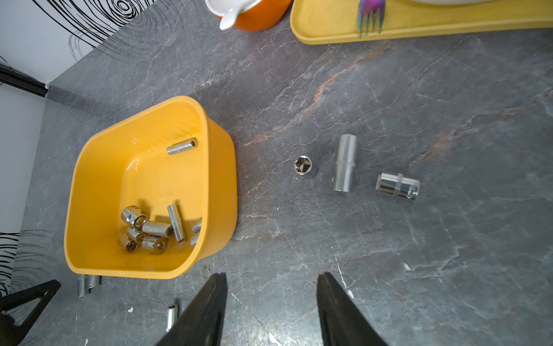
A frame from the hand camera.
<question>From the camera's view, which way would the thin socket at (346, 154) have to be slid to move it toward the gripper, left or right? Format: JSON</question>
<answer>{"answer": "left"}</answer>
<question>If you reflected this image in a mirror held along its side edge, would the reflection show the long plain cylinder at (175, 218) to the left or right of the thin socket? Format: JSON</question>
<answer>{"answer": "right"}</answer>
